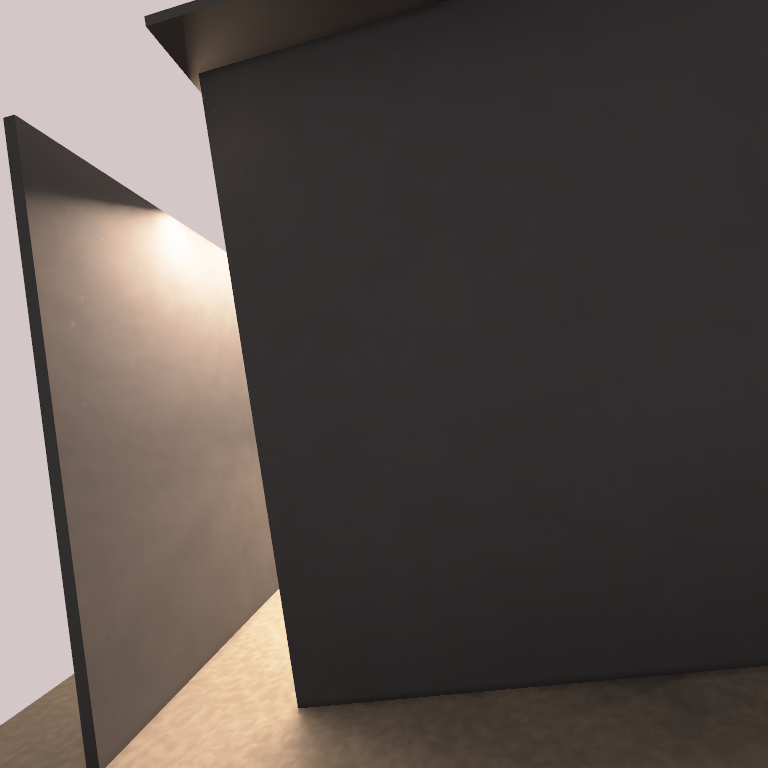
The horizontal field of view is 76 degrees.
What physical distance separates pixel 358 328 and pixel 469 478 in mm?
705

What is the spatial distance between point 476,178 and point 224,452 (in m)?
2.09

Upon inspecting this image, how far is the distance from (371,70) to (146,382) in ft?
5.54

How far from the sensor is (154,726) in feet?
6.27

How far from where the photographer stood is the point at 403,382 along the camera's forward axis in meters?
1.85

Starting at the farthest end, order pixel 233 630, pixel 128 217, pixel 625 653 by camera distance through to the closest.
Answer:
pixel 233 630 > pixel 128 217 > pixel 625 653

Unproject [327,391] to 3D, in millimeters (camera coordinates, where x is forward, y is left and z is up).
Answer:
(1895, 220, -29)

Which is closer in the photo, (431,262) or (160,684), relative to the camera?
(431,262)

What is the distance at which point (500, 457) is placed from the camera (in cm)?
178.6

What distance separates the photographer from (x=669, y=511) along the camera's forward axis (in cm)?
169.4

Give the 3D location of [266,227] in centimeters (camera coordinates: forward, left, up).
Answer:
(195.9, 47.3, 62.9)

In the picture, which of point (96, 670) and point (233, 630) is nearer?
point (96, 670)

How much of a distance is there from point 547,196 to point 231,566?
248.6 cm

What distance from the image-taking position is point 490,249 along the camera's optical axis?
5.976 feet

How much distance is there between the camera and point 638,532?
5.597ft

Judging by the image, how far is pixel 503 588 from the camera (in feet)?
5.80

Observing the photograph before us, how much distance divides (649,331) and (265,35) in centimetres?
183.6

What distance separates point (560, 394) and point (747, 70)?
130.7 centimetres

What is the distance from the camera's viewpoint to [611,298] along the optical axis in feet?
5.74

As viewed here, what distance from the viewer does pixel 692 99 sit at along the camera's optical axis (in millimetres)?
1735

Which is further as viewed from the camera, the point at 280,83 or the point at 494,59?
the point at 280,83

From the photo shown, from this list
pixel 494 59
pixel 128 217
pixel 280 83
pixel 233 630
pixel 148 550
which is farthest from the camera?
pixel 233 630

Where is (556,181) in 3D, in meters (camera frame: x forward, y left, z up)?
(1.795, -0.636, 0.746)
